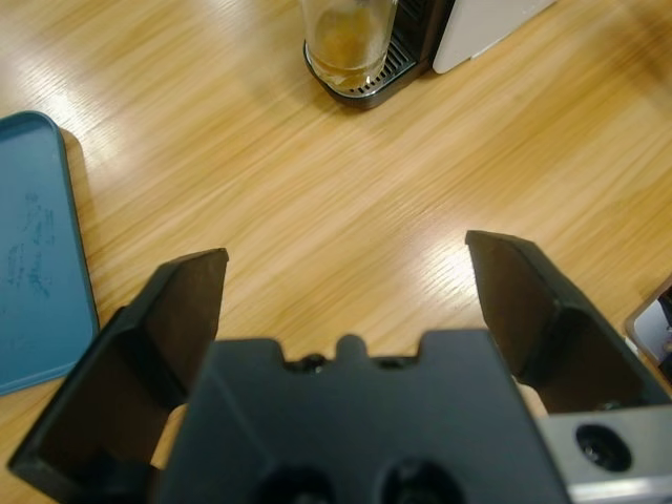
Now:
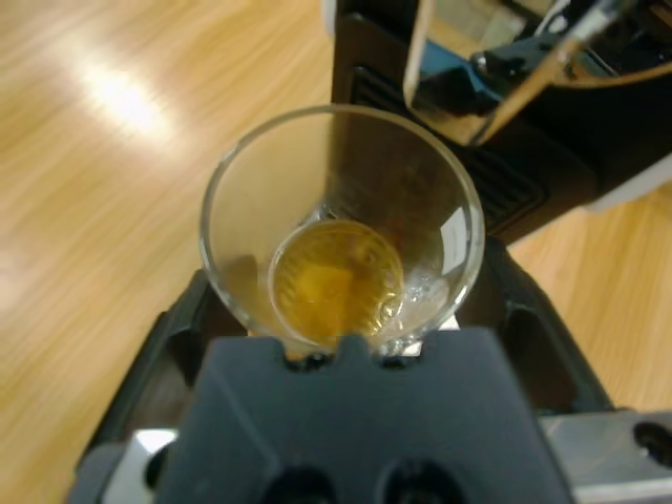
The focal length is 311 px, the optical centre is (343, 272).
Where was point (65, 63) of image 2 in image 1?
out of view
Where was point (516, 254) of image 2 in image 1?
[487, 77]
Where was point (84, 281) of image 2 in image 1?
[214, 32]
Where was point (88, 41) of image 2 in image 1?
out of view
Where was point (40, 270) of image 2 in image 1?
[193, 22]
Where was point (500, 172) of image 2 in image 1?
out of view
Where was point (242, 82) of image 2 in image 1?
out of view
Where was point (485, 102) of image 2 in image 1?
out of view
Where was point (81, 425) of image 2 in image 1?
[202, 100]
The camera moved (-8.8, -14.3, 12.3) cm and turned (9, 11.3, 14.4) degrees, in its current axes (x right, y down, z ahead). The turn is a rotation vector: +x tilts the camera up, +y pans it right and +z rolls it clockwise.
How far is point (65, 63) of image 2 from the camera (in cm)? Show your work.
Same point in image 1: out of view, so can't triangulate
Estimated depth ≈ 20.6 cm
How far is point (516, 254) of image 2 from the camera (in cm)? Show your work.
Same point in image 1: (487, 77)
Lens distortion: small
Corrected for the turn = (487, 77) rotated by (-9, -11.3, -14.4) degrees = (371, 129)
Disparity in x = 371 - 516 = -145 px
Pixels from centre = 371 - 343 = 28 px
Depth = (focal length × move right - pixels from centre × move ahead) / disparity = (311 × (-8.8) - 28 × 12.3) / (-145) = (-2736.8 - 344.4) / (-145) = -3081.2 / (-145) = 21.2 cm
